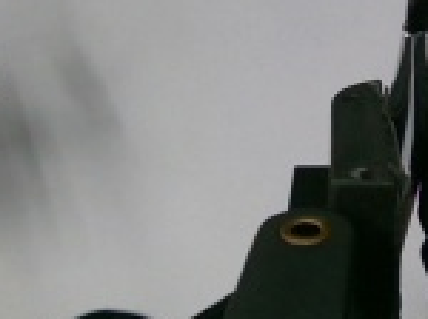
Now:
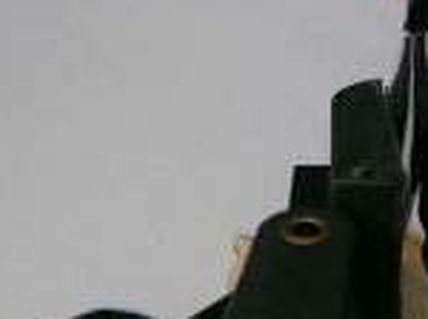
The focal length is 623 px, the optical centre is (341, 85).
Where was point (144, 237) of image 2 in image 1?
hidden
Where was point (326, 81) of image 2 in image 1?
out of view
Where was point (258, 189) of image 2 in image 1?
out of view
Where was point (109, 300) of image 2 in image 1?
hidden
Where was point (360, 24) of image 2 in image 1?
out of view
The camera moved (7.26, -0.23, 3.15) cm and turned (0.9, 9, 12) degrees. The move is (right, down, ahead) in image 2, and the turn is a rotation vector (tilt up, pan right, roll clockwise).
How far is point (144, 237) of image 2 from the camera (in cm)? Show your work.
Same point in image 1: hidden, so can't triangulate
Estimated depth ≈ 32.7 cm
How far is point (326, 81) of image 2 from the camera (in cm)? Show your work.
Same point in image 1: out of view, so can't triangulate
Estimated depth ≈ 36.6 cm
